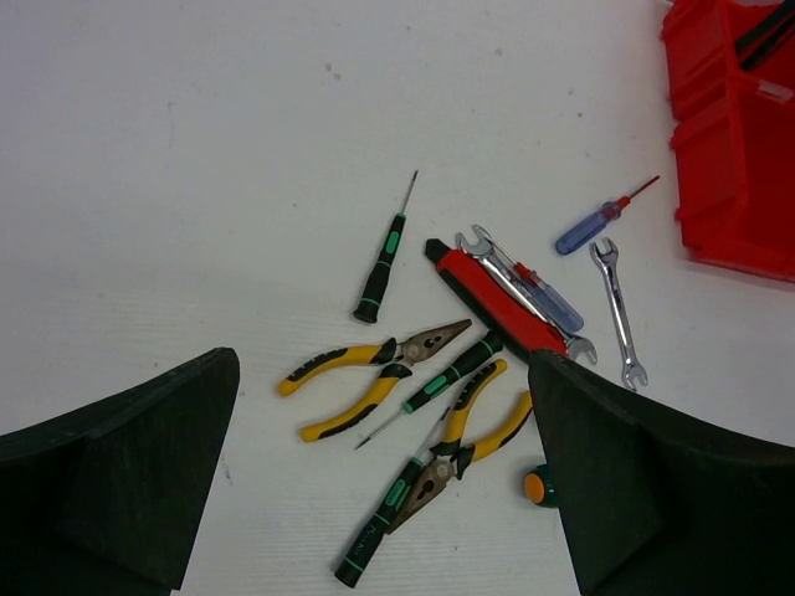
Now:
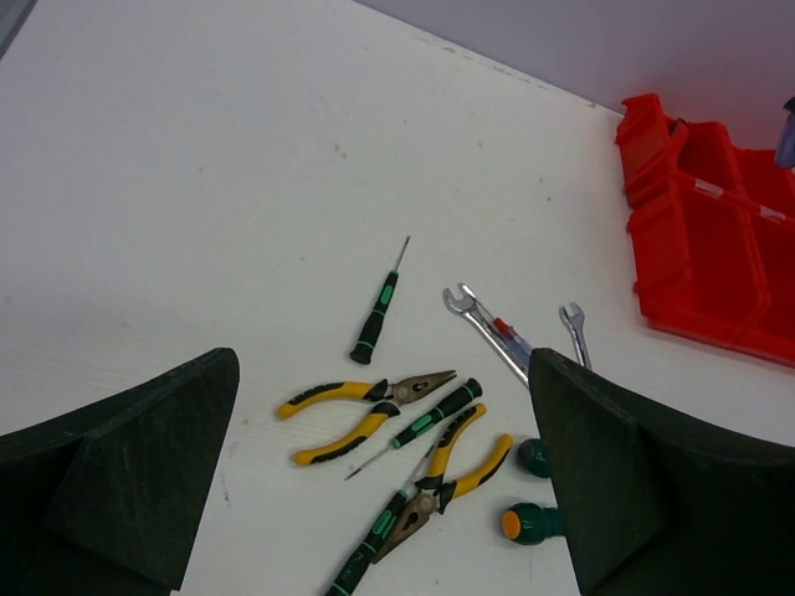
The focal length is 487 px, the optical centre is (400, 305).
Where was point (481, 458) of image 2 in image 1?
[502, 418]
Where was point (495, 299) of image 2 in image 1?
[515, 239]
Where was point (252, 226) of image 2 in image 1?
[234, 170]
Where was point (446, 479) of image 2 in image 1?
[463, 443]
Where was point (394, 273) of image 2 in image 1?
[400, 216]
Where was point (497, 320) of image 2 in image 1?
[518, 266]
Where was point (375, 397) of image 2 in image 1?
[384, 360]
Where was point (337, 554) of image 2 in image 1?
[349, 527]
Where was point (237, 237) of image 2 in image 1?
[218, 185]
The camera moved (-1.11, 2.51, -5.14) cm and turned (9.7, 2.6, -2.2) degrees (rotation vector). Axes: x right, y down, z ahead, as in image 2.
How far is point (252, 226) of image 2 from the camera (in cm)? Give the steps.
Same point in image 1: (234, 170)
Lens distortion: small
Without the rotation = (234, 170) rotated by (-9.7, -2.6, 2.2) degrees = (219, 248)
Parallax in x = 219 − 252 = -33 px
Pixels from centre = 219 − 400 = -181 px
Depth = (focal length × move right − pixels from centre × move ahead) ÷ parallax = (487 × (-1.11) − (-181) × (-5.14)) ÷ (-33) = (-540.57 − 930.34) ÷ (-33) = -1470.91 ÷ (-33) = 44.6 cm
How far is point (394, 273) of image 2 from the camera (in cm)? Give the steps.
Same point in image 1: (400, 216)
Lens distortion: small
Without the rotation = (400, 216) rotated by (-9.7, -2.6, 2.2) degrees = (380, 299)
Parallax in y = 299 − 273 = 26 px
Pixels from centre = 299 − 305 = -6 px
Depth = (focal length × move down − pixels from centre × move ahead) ÷ parallax = (487 × 2.51 − (-6) × (-5.14)) ÷ 26 = (1222.37 − 30.84) ÷ 26 = 1191.53 ÷ 26 = 45.8 cm
